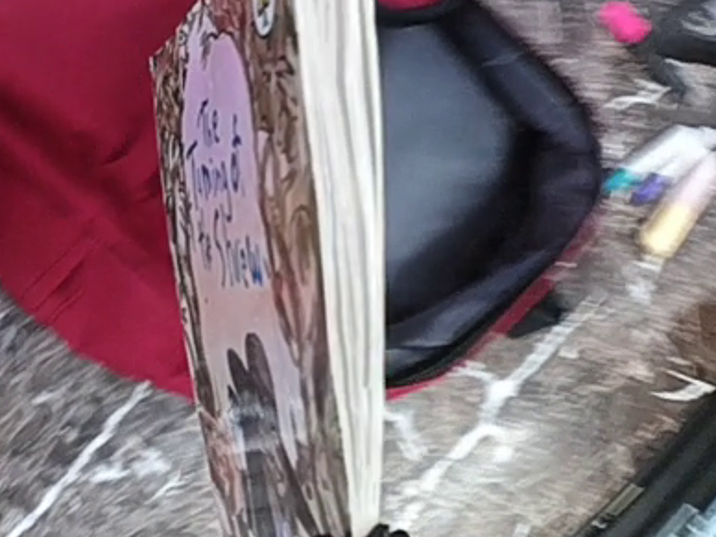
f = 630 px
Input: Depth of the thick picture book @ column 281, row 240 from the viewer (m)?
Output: 0.095 m
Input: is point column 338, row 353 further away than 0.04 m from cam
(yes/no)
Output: yes
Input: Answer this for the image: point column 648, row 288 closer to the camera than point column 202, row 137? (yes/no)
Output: no
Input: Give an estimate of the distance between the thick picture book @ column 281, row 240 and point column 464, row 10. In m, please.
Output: 0.328 m
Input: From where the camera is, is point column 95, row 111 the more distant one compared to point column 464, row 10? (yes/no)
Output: no
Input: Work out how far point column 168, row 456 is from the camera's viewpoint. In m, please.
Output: 0.336 m
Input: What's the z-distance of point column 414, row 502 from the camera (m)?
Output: 0.365 m
